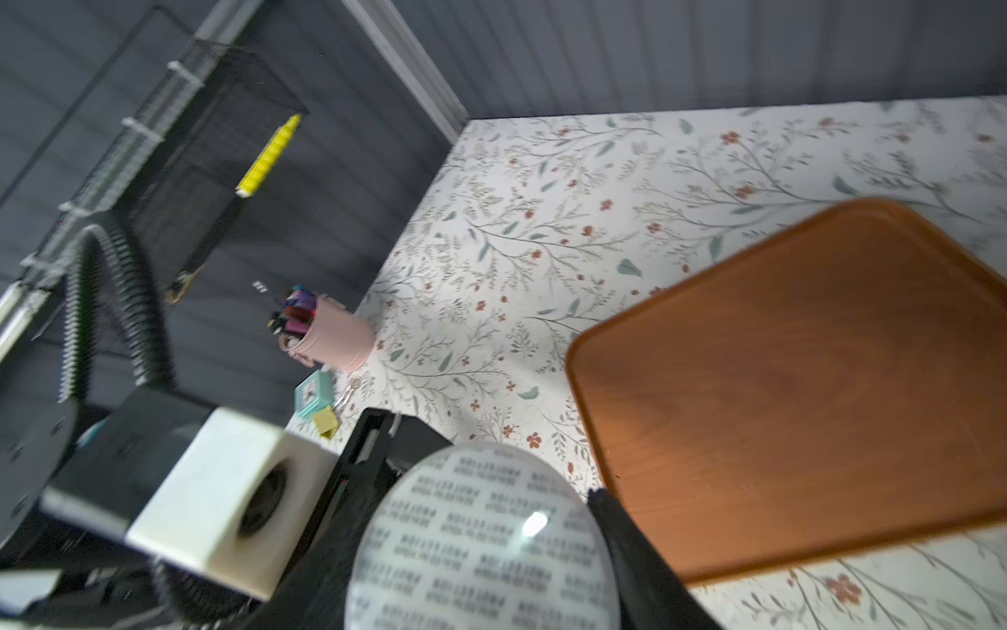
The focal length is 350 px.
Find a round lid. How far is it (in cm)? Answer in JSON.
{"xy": [484, 549], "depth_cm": 6.4}
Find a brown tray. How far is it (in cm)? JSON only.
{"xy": [792, 399], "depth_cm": 27.8}
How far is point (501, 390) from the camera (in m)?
0.44
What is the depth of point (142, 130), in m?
0.46
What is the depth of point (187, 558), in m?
0.07
